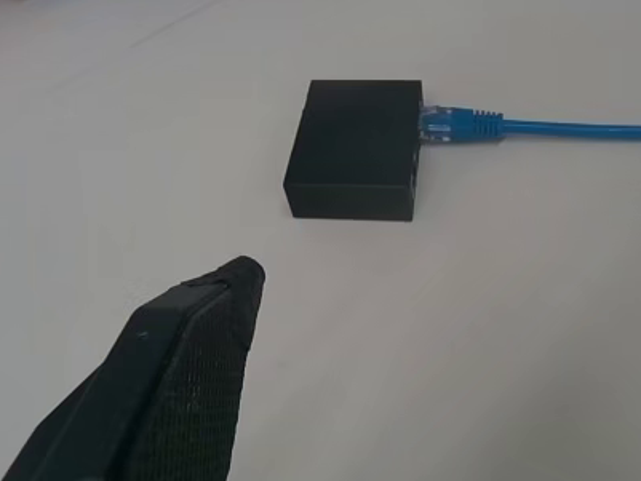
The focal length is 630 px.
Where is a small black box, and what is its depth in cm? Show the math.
Location: (352, 163)
Opposite edges: (292, 147), (418, 151)
Apparent size = √((418 − 292)² + (151 − 147)²) = 126 px
True size ≈ 4.5 cm
Depth = focal length × true size ÷ apparent size = 630 × 4.5 ÷ 126 = 22.5 cm
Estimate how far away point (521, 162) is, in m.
0.240
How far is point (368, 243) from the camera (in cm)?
22.4
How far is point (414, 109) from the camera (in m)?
0.233
